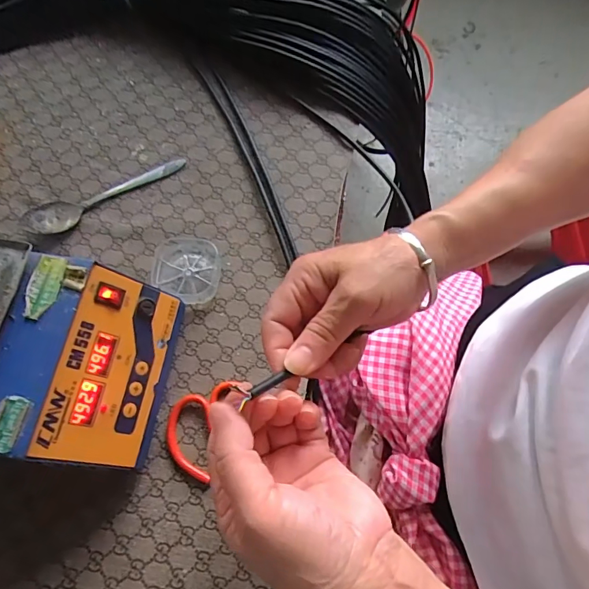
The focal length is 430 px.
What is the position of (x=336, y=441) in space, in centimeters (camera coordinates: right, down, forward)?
(3.8, 13.0, 38.4)

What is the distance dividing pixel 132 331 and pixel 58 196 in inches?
7.13

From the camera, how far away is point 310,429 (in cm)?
24.5

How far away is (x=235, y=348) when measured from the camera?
0.371m

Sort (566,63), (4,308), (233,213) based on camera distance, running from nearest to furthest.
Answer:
(4,308) < (233,213) < (566,63)

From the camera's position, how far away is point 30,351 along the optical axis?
283mm

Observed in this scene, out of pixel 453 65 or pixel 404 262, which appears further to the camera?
pixel 453 65

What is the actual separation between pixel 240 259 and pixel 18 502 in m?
0.256

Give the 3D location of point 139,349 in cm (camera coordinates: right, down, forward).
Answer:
(-11.7, 4.2, 32.7)

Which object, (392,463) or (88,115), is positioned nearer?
(392,463)

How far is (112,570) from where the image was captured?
1.028 feet

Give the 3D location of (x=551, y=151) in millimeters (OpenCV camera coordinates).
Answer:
(157, -87, 264)

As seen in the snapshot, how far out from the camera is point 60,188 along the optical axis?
16.30 inches

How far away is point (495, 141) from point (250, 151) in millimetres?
753

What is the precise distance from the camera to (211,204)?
41.3cm

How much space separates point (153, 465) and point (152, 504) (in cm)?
2.7

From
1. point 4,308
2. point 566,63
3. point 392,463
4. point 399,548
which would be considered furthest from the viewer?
point 566,63

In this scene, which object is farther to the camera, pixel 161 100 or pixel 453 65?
pixel 453 65

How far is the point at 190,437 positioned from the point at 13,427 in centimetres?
12.4

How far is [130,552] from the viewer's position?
31.7 centimetres

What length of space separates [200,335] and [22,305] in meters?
0.134

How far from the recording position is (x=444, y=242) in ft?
0.851

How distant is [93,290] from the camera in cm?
30.8
